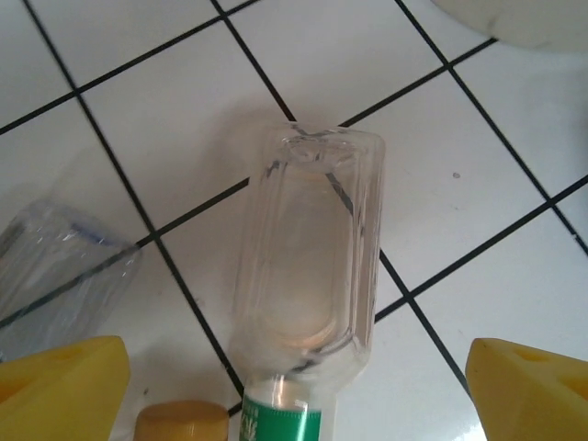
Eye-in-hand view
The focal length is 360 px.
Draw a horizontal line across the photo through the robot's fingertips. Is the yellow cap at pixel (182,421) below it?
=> yes
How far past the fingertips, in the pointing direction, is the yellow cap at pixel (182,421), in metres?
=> 0.027 m
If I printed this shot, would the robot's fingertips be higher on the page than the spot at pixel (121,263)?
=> no
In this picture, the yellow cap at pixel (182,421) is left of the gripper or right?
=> left
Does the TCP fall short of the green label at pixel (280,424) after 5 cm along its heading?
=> no
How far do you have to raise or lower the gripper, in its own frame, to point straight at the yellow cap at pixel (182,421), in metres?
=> down: 0.066 m
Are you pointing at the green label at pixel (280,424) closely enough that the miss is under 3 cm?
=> no
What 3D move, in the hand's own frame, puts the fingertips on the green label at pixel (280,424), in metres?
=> left: 0.006 m; down: 0.057 m; forward: 0.020 m
